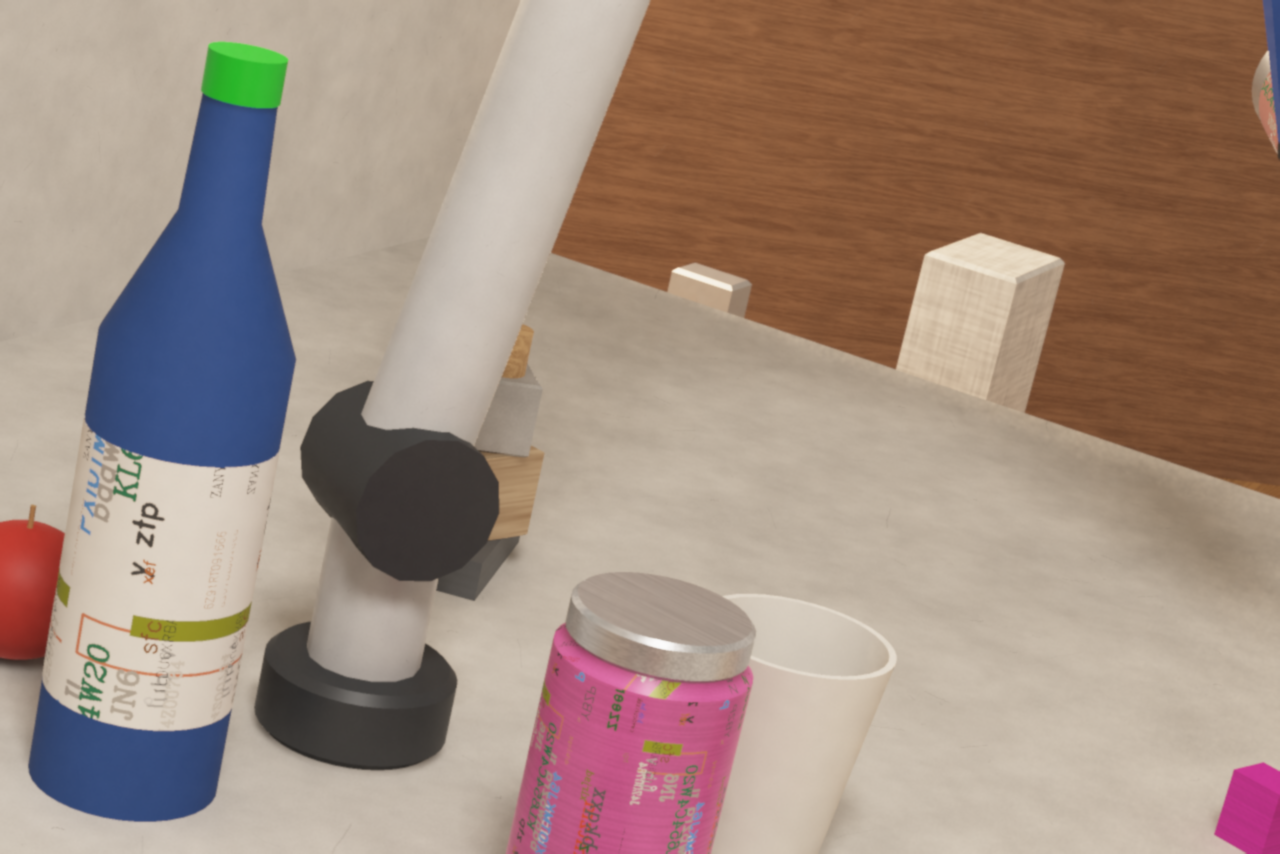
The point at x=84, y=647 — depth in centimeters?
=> 106.7 cm
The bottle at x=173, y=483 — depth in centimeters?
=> 104.1 cm
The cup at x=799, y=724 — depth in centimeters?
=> 111.5 cm
